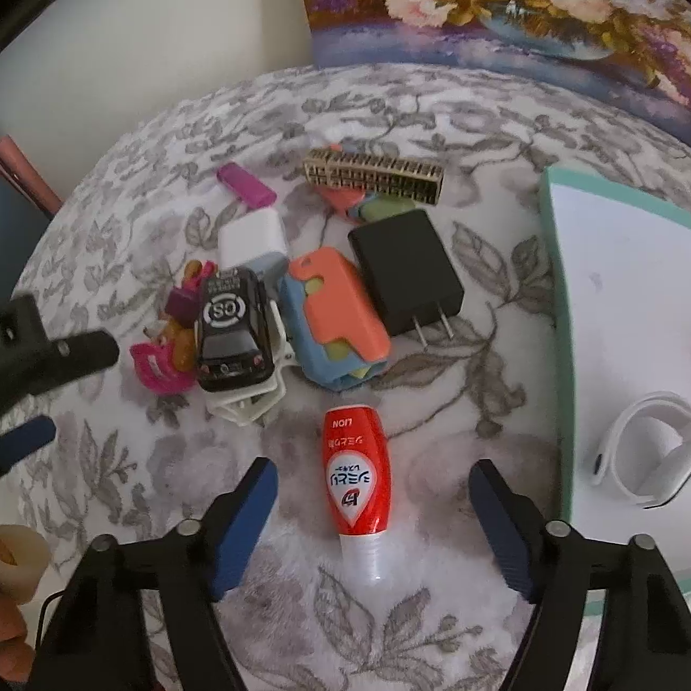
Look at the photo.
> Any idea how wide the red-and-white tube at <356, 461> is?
25 millimeters
